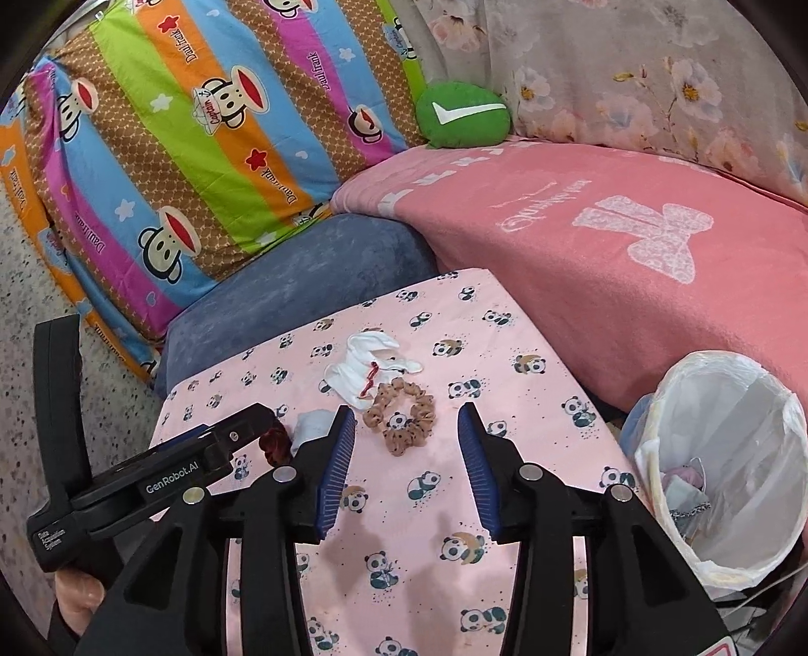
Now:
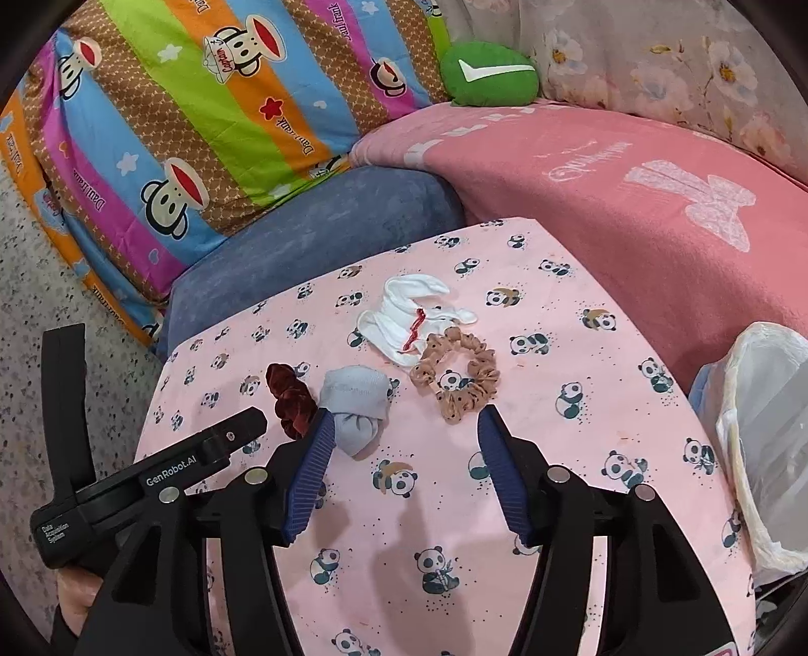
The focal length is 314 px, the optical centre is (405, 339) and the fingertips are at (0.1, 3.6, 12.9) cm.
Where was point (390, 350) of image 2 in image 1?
[350, 396]
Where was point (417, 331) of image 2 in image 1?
[373, 380]
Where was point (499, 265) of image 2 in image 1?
[448, 318]
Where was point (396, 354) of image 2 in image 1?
[355, 400]
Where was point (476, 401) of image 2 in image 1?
[414, 438]
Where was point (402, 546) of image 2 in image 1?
[355, 551]
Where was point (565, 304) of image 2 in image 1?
[501, 351]
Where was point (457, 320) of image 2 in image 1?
[405, 370]
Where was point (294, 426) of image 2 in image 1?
[274, 457]
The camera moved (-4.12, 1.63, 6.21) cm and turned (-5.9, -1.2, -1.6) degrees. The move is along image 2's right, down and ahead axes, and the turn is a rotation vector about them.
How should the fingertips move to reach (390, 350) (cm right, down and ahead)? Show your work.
Same point in image 1: (350, 396)
Lens distortion: small
With the camera's turn undone = (350, 396) rotated by (5.9, 1.2, 1.6) degrees = (356, 362)
Shift in x = 356 - 390 = -34 px
Pixels from centre = 356 - 405 = -49 px
Depth = (focal length * move right - pixels from centre * move ahead) / shift = (314 * (-4.12) - (-49) * 6.21) / (-34) = (-1293.68 - (-304.29)) / (-34) = -989.39 / (-34) = 29.1 cm
Right of the camera = (x - centre x) * depth / focal length = (390 - 405) * 29.1 / 314 = -1.4 cm
Down from the camera = (y - centre y) * depth / focal length = (350 - 339) * 29.1 / 314 = 1.0 cm
Offset = (right, down, depth) - fingertips = (-1.4, 1.0, 29.1) - (0.1, 3.6, 12.9) = (-1.5, -2.6, 16.2) cm
If I closed now, would that point be between the fingertips? no
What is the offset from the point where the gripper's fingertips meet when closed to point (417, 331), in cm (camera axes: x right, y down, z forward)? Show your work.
Same point in image 1: (373, 380)
Lens distortion: small
With the camera's turn undone = (373, 380) rotated by (5.9, 1.2, 1.6) degrees = (379, 347)
Shift in x = 379 - 417 = -38 px
Pixels from centre = 379 - 405 = -26 px
Depth = (focal length * move right - pixels from centre * move ahead) / shift = (314 * (-4.12) - (-26) * 6.21) / (-38) = (-1293.68 - (-161.46)) / (-38) = -1132.22 / (-38) = 29.8 cm
Right of the camera = (x - centre x) * depth / focal length = (417 - 405) * 29.8 / 314 = 1.1 cm
Down from the camera = (y - centre y) * depth / focal length = (331 - 339) * 29.8 / 314 = -0.8 cm
Offset = (right, down, depth) - fingertips = (1.1, -0.8, 29.8) - (0.1, 3.6, 12.9) = (1.0, -4.4, 16.9) cm
If I closed now, would that point be between the fingertips? no
